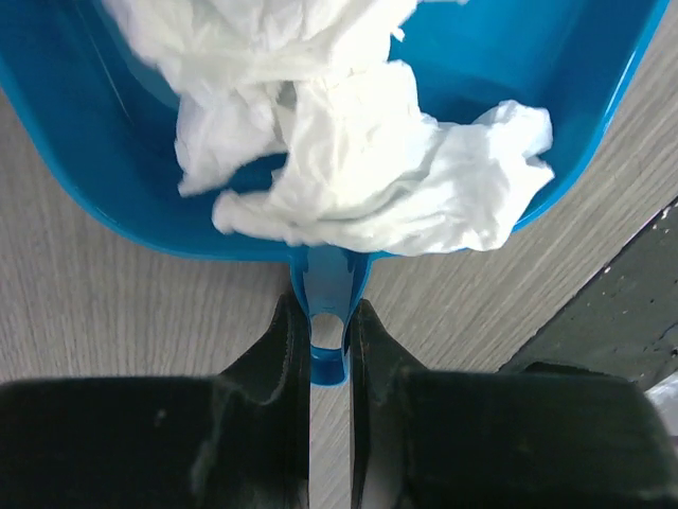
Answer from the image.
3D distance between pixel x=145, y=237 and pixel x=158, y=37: 4.4 centimeters
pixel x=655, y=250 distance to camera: 15.7 centimeters
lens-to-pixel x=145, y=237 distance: 9.7 centimeters
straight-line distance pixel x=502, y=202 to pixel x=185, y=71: 6.7 centimeters
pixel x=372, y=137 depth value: 8.1 centimeters
